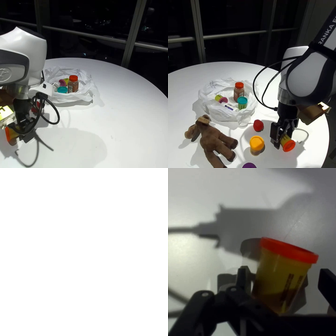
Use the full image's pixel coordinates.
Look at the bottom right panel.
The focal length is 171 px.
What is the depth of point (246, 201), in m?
0.168
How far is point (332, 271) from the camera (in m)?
0.192
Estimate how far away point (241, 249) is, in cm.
17.3
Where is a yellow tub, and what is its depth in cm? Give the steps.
Position in the image: (281, 270)
Endpoints: (258, 262), (301, 286)
Apparent span = sqrt((301 - 258)^2 + (286 - 262)^2) = 49 px
True span: about 4.0 cm
Distance from the camera = focal length * true span / apparent span = 171 * 4.0 / 49 = 14.0 cm
